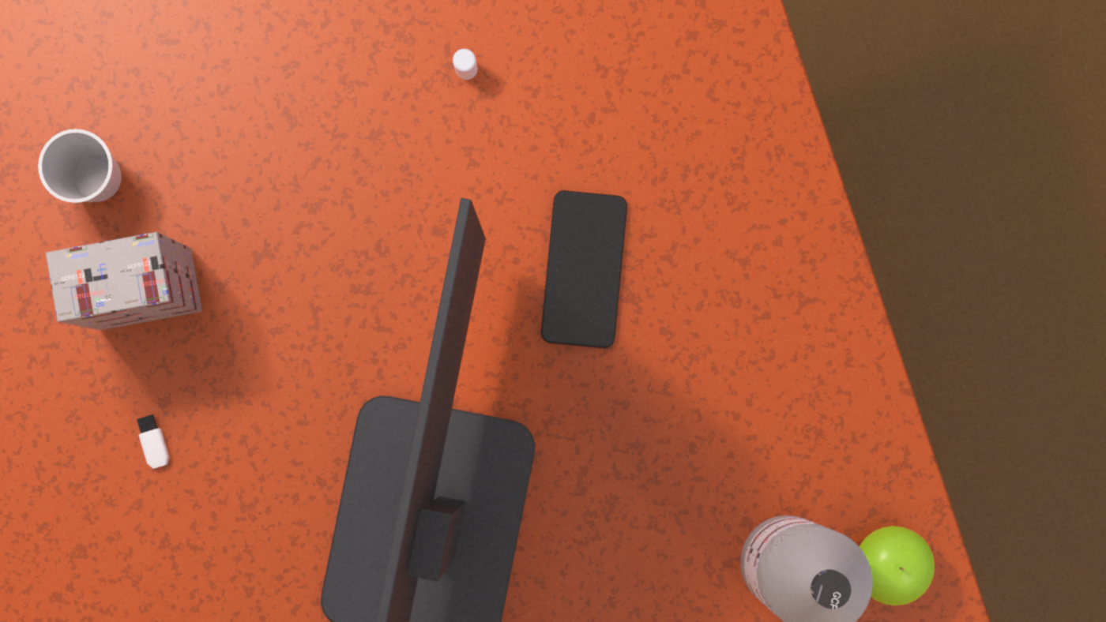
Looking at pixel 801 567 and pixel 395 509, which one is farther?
pixel 395 509

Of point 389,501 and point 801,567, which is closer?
point 801,567

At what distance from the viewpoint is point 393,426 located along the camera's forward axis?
191.9 cm

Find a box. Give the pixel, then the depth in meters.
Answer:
[123, 282], 1.768 meters

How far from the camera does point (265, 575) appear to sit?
1922mm

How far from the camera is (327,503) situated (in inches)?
75.79

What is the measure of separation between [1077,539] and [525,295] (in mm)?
1191

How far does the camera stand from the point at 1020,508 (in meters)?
2.808

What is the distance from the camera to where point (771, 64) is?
1947 millimetres

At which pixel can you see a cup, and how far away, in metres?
[78, 167], 1.938 metres

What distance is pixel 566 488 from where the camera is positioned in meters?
1.926

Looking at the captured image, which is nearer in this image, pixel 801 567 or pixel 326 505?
pixel 801 567

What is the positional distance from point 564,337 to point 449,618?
28.4cm

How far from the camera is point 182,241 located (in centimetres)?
193.8

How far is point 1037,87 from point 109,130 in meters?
1.419

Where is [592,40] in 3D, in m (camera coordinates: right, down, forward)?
(0.037, -0.257, 1.948)

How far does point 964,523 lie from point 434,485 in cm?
120.7

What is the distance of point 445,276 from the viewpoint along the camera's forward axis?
1.532 m

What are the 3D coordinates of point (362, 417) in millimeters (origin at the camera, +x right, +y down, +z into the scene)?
(-179, 100, 1919)
